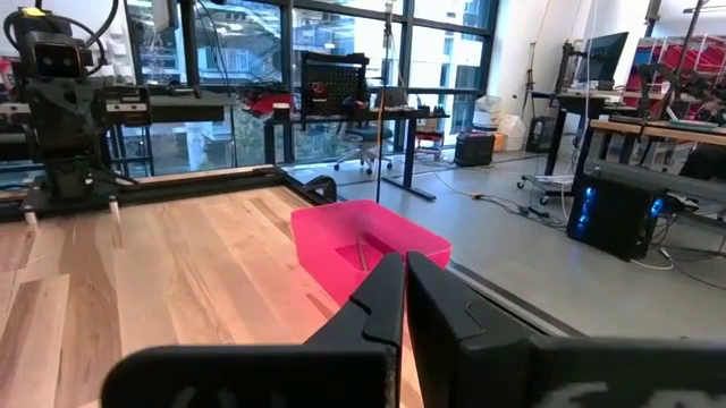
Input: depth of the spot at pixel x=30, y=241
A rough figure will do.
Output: 0.5 m.
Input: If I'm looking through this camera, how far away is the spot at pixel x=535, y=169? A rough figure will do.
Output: 4.7 m.
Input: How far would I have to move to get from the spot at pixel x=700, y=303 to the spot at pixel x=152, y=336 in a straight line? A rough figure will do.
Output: 2.7 m.
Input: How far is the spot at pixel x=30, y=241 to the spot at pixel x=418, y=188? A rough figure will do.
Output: 3.3 m.
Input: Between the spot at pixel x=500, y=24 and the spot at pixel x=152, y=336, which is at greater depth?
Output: The spot at pixel x=500, y=24.
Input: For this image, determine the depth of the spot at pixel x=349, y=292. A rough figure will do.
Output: 0.4 m.
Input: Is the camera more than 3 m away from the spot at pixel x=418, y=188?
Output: Yes.
